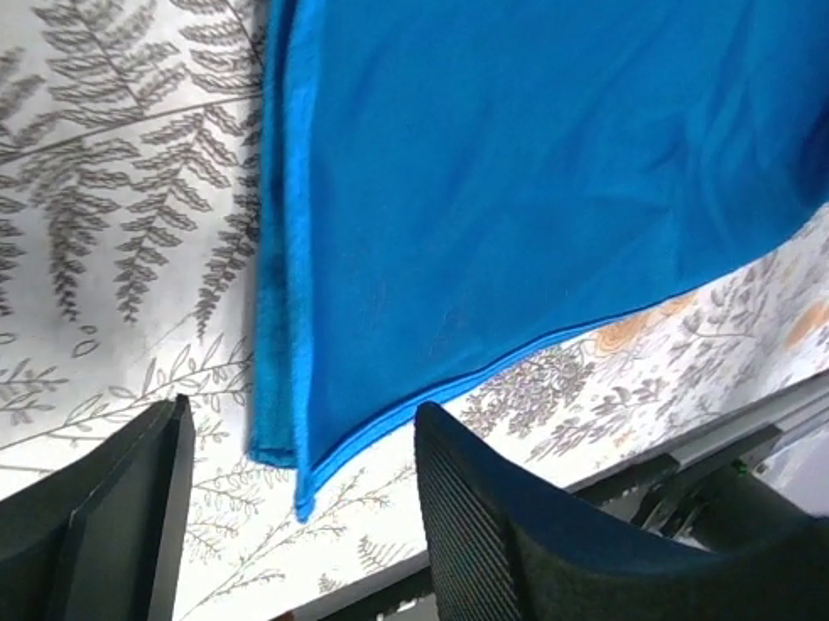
**Does reaching the blue cloth located at 586,88 mean moving the hand left or right?**
Easy: right.

**Would the blue cloth located at 586,88 remain out ahead of the end effector after it moves 15 cm forward? (Y/N)**
N

